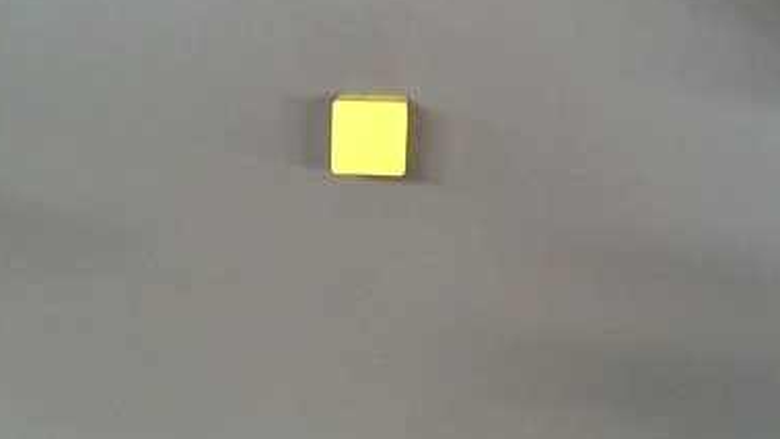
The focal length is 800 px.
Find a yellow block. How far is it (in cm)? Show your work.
Location: (371, 124)
Endpoints: (369, 95), (369, 174)
Size in the image = 174 - 95 = 79 px
Real size ≈ 5.2 cm
Distance from the camera = focal length × real size / size in the image = 800 × 5.2 / 79 = 52.7 cm
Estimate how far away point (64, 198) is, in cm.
59.9
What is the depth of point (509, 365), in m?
0.618
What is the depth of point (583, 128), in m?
0.577
